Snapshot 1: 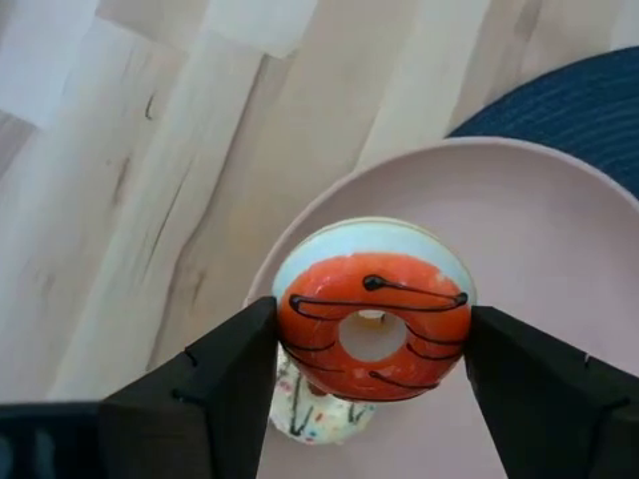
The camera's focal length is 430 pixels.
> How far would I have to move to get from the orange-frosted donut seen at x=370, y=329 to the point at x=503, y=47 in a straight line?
About 156 mm.
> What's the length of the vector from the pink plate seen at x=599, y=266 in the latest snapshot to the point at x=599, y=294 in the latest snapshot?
About 13 mm.
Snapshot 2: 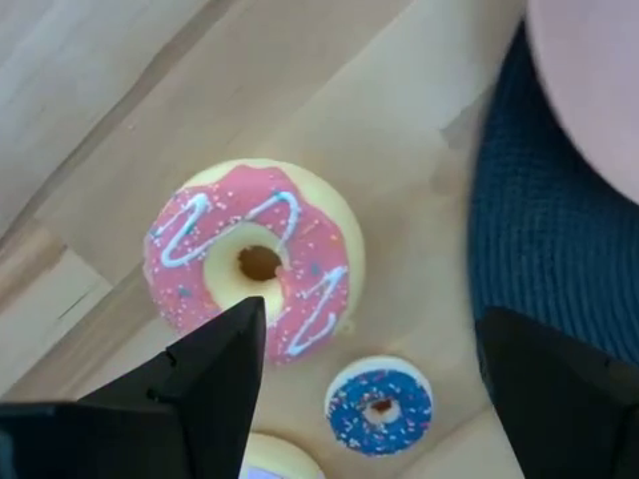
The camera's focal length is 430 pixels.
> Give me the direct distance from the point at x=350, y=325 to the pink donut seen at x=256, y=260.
About 53 mm.
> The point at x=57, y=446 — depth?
About 36 mm.
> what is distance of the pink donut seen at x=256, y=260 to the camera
About 178 mm.
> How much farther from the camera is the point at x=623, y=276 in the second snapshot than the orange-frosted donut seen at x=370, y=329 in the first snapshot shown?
91 mm.
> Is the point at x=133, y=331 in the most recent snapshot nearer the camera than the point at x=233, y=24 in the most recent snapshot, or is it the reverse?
The point at x=233, y=24 in the most recent snapshot.
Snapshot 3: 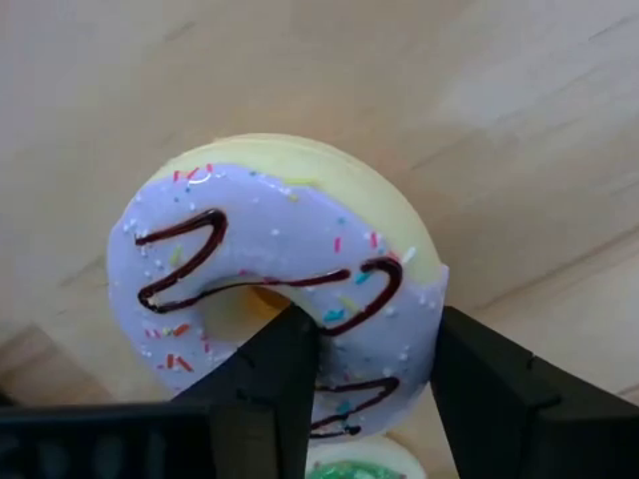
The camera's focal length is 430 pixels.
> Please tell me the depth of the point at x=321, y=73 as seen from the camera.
About 108 mm.
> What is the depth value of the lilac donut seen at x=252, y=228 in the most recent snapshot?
About 84 mm.
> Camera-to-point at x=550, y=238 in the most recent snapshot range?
About 121 mm.
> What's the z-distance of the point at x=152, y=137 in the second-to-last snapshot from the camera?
About 173 mm.
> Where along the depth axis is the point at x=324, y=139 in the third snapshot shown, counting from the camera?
About 115 mm.
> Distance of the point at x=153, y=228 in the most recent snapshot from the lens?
About 90 mm.
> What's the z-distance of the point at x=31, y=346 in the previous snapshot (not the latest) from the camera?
About 201 mm.
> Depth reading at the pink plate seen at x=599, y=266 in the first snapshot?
About 184 mm.
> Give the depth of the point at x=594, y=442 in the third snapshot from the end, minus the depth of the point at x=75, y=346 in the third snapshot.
-91 mm.
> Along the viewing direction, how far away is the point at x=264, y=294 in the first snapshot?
About 158 mm.
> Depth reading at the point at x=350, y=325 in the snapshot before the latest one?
About 196 mm.
